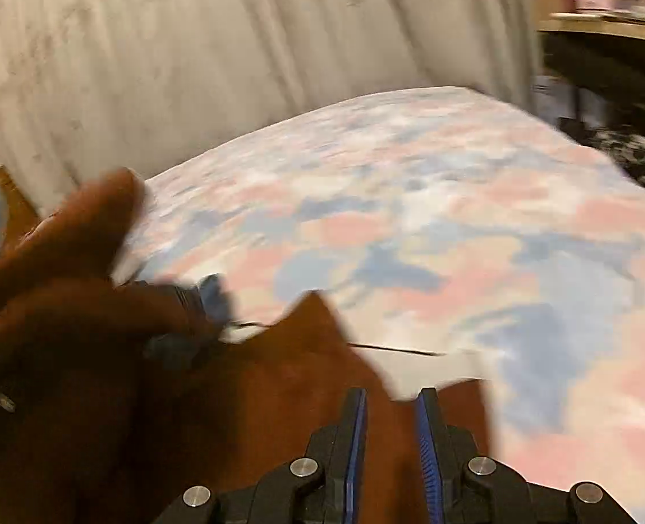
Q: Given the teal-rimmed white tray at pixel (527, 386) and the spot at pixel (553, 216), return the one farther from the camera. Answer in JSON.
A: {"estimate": null}
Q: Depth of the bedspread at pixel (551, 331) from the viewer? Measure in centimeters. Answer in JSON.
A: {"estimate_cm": 25.1}
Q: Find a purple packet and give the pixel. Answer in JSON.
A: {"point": null}
